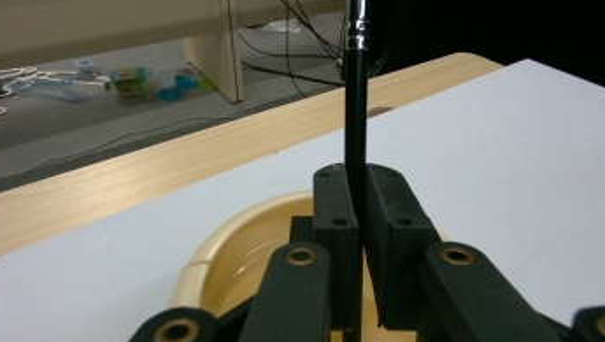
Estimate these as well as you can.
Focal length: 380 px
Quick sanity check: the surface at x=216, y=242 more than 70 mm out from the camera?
Yes

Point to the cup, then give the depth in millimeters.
x=241, y=253, 140 mm

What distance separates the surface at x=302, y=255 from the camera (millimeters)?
Approximately 73 mm

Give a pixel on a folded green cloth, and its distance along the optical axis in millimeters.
No folded green cloth visible

